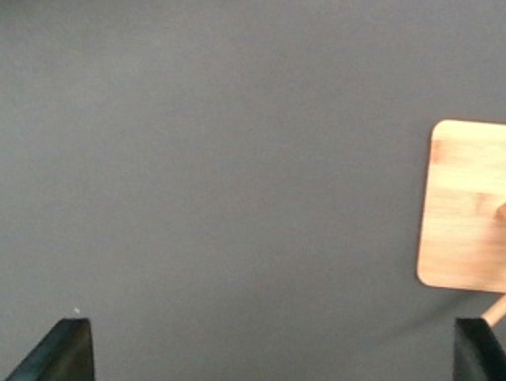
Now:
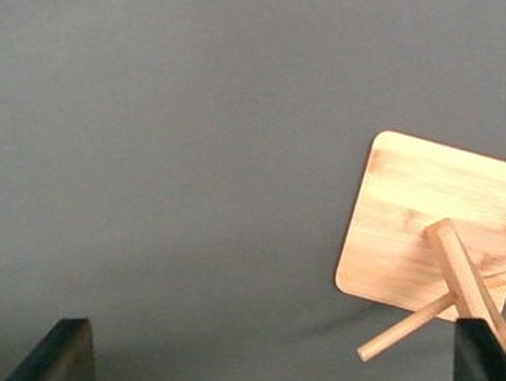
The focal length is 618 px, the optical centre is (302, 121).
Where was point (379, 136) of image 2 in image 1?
[437, 126]
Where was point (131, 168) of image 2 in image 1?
[201, 199]
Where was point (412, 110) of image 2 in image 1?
[465, 96]
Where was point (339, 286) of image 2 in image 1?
[423, 280]
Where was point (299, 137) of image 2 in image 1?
[359, 142]
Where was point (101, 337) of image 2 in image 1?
[198, 369]
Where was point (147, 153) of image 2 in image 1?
[214, 183]
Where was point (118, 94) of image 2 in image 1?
[178, 131]
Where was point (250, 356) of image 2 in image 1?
[347, 364]
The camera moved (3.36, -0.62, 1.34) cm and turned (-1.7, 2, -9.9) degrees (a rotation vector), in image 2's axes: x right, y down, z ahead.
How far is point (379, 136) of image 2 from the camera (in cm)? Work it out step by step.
In image 1: (437, 126)
Lens distortion: small
Without the rotation = (437, 126) rotated by (1.7, -2, 9.9) degrees = (413, 129)
Parallax in x = 413 - 379 = 34 px
Pixels from centre = 413 - 302 = 111 px
Depth = (focal length * move right - pixels from centre * move ahead) / parallax = (618 * 3.36 - 111 * 1.34) / 34 = (2076.48 - 148.74) / 34 = 1927.74 / 34 = 56.7 cm
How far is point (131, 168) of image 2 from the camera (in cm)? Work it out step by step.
In image 1: (201, 199)
Lens distortion: small
Without the rotation = (201, 199) rotated by (1.7, -2, 9.9) degrees = (169, 161)
Parallax in x = 169 - 131 = 38 px
Pixels from centre = 169 - 302 = -133 px
Depth = (focal length * move right - pixels from centre * move ahead) / parallax = (618 * 3.36 - (-133) * 1.34) / 38 = (2076.48 - (-178.22)) / 38 = 2254.7 / 38 = 59.3 cm
